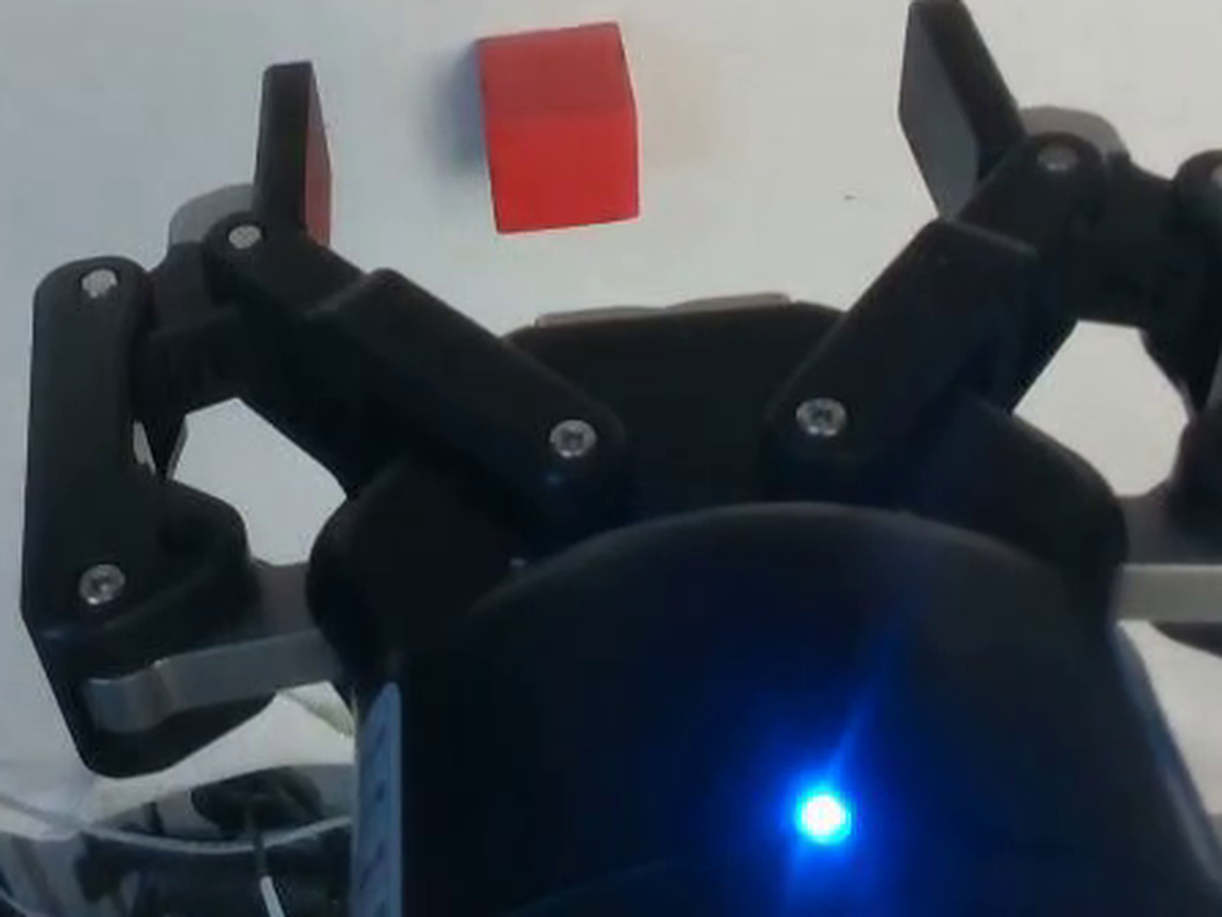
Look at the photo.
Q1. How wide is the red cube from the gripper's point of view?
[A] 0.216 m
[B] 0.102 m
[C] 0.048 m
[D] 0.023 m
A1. [C] 0.048 m

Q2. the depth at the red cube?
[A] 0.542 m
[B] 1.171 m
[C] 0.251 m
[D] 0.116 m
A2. [A] 0.542 m

